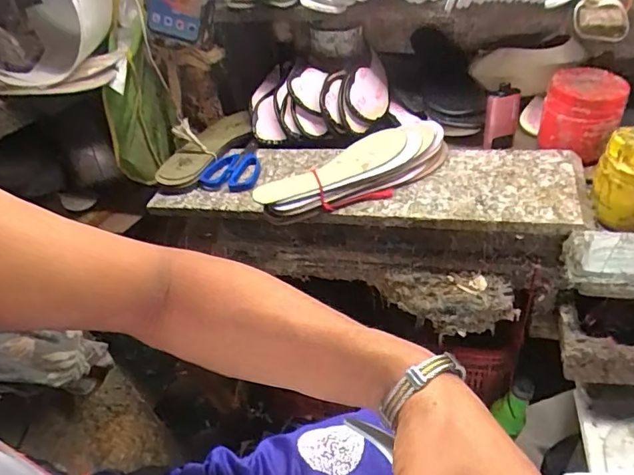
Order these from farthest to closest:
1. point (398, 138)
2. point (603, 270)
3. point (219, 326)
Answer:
point (398, 138) > point (603, 270) > point (219, 326)

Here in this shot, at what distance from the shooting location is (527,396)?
2.270 feet

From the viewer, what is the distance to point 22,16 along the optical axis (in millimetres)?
721

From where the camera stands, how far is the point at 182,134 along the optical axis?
0.735m

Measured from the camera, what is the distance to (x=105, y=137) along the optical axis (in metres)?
0.857

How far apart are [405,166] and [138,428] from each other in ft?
2.271

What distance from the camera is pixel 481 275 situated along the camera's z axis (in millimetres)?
571

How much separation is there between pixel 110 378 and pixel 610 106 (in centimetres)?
86.4

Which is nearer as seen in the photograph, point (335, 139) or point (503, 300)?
point (503, 300)

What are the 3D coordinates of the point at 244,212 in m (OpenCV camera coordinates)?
(-0.098, -0.034, 0.652)

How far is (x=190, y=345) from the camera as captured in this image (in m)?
0.372

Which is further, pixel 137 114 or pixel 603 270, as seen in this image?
pixel 137 114

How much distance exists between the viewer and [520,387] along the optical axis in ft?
2.269

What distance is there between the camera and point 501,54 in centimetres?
73.9

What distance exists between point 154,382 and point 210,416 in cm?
15.8

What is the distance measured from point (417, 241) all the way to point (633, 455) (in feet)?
1.074

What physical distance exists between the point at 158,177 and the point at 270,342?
0.462m

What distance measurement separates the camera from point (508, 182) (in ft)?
1.920

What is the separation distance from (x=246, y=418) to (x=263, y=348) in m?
0.814

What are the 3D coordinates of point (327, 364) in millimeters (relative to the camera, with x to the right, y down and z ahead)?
(7, 86, 320)

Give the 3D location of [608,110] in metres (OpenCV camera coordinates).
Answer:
(0.365, -0.159, 0.571)

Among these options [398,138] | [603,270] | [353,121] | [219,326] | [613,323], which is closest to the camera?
[219,326]
